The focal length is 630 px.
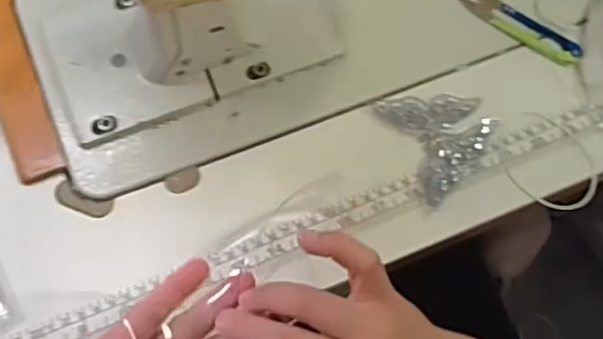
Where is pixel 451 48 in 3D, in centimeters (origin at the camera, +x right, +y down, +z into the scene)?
(11.6, -9.3, 47.6)

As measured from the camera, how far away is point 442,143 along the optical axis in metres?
0.441

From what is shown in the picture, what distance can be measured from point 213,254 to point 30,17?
218 mm

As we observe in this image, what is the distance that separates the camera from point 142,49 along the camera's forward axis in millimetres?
448

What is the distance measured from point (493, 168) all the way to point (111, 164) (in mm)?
267

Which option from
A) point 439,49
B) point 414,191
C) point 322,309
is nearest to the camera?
point 322,309

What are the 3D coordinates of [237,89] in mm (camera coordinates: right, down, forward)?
(-46, -58, 452)

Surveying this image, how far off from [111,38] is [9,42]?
0.076 metres

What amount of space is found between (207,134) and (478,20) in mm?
225

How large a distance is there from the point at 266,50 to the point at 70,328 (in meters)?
0.231

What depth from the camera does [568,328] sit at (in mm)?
1114

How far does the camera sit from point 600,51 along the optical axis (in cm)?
45.2

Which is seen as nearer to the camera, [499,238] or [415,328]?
[415,328]

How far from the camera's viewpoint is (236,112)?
451mm

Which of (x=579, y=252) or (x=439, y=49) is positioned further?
(x=579, y=252)

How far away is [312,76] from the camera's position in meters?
0.459

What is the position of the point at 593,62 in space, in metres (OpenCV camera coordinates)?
(0.216, -0.079, 0.455)

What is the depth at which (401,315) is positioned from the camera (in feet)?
1.060

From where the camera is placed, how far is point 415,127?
45.0cm

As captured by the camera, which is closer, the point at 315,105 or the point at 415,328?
the point at 415,328

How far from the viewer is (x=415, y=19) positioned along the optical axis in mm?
481

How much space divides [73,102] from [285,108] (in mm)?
147

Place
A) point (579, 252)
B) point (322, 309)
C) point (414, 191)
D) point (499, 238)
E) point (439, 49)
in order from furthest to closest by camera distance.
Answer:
point (579, 252), point (499, 238), point (439, 49), point (414, 191), point (322, 309)
